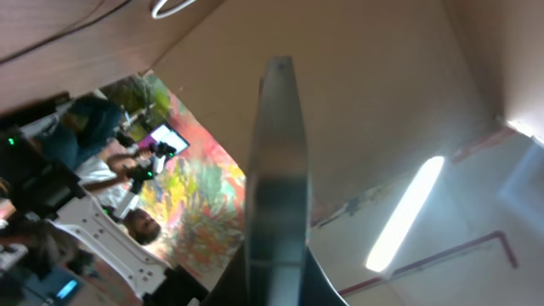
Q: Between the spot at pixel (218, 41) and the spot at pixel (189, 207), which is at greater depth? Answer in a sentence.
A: When the spot at pixel (218, 41) and the spot at pixel (189, 207) are compared by camera distance, the farther is the spot at pixel (189, 207).
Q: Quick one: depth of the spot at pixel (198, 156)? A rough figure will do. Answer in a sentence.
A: The spot at pixel (198, 156) is at a depth of 2.7 m.
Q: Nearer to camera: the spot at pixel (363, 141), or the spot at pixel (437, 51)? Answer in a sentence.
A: Checking the spot at pixel (363, 141) against the spot at pixel (437, 51), the one with less depth is the spot at pixel (437, 51).
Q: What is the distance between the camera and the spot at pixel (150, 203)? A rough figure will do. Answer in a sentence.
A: From the lens, the spot at pixel (150, 203) is about 3.0 m away.
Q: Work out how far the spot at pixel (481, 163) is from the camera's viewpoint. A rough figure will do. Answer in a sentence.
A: Relative to the camera, the spot at pixel (481, 163) sits at a depth of 2.9 m.
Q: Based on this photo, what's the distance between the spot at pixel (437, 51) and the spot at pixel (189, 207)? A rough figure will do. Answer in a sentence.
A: The Euclidean distance from the spot at pixel (437, 51) to the spot at pixel (189, 207) measures 2.8 m.
